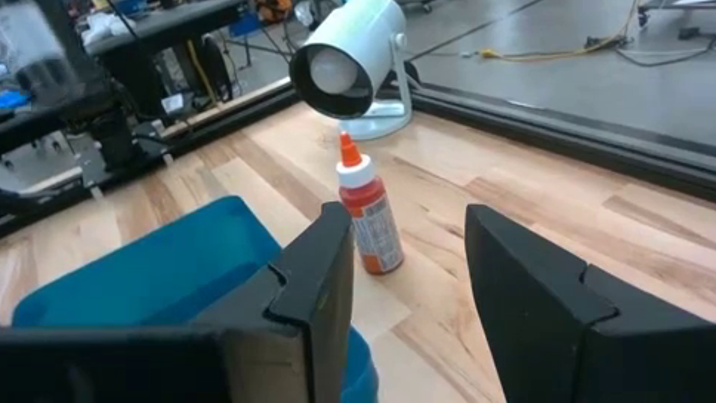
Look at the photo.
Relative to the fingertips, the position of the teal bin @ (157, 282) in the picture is lower.
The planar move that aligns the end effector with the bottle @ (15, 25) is 233 mm to the left and 17 mm up.
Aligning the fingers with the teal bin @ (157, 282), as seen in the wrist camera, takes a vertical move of 211 mm down.
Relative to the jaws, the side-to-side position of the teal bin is 194 mm to the left.
